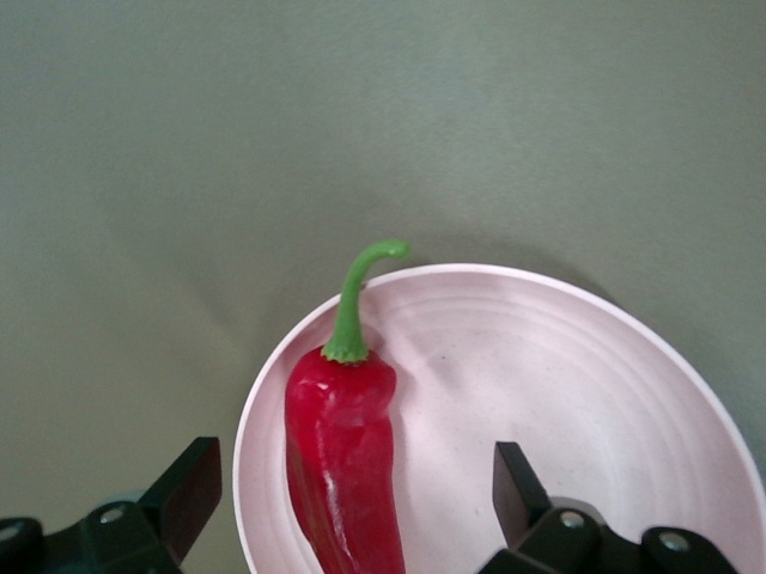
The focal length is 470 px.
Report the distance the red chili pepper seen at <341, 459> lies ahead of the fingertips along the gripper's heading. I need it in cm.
0.6 cm

